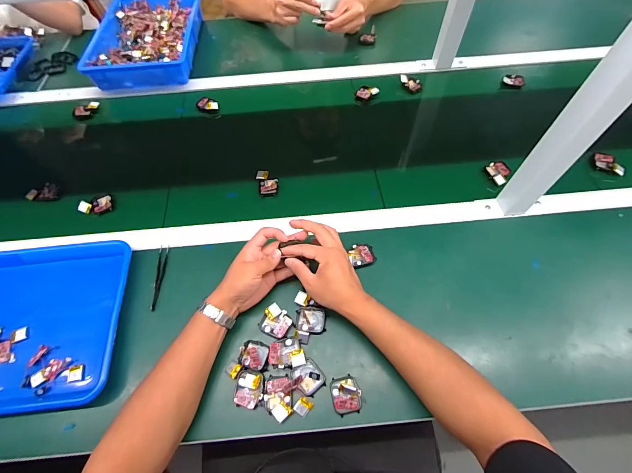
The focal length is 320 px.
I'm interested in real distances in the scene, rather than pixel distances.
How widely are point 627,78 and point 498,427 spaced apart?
402 millimetres

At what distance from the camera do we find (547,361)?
445mm

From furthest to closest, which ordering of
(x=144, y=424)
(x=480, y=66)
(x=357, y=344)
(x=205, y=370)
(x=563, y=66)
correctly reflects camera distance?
(x=480, y=66) → (x=563, y=66) → (x=357, y=344) → (x=205, y=370) → (x=144, y=424)

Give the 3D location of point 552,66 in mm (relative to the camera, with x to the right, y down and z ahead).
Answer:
(498, -360, 675)

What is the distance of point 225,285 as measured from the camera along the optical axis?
454 millimetres

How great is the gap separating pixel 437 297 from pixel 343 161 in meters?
0.759

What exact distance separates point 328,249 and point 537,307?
13.43 inches

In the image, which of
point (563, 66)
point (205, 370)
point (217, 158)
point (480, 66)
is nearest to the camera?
point (205, 370)

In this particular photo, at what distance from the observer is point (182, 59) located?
2.391 feet

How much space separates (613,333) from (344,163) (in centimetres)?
87.3

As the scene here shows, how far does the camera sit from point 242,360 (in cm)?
45.9

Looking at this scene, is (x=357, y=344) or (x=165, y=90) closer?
(x=357, y=344)

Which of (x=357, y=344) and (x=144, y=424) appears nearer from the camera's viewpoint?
(x=144, y=424)

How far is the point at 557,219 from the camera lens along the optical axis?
561 mm

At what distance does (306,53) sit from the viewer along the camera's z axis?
875mm

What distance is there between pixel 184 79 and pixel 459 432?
0.862 meters

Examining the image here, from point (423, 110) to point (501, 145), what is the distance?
22.6 cm

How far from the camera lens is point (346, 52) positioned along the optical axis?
0.864 m

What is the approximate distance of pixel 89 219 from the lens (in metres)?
0.594

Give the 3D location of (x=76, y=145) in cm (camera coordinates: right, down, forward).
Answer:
(-95.1, -36.2, 126.7)

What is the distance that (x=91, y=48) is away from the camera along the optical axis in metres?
0.775

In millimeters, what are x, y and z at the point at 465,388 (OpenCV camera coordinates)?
(172, 175, 368)

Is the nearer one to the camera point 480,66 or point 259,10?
point 480,66
